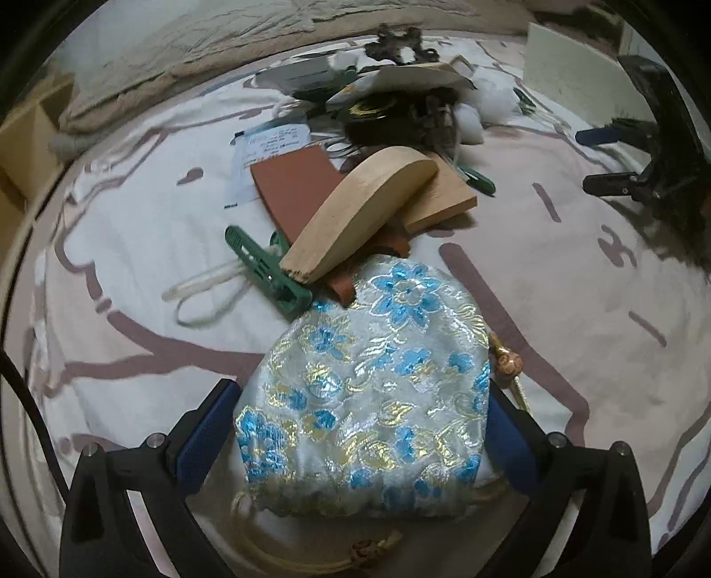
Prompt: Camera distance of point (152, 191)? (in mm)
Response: about 175 millimetres

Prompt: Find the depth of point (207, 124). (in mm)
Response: about 222 millimetres

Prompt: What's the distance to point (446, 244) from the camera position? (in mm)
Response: about 124 millimetres

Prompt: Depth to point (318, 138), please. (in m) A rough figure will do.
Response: about 0.18 metres

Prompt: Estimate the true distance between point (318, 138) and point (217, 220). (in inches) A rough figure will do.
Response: about 4 inches

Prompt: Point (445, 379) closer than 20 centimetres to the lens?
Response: yes

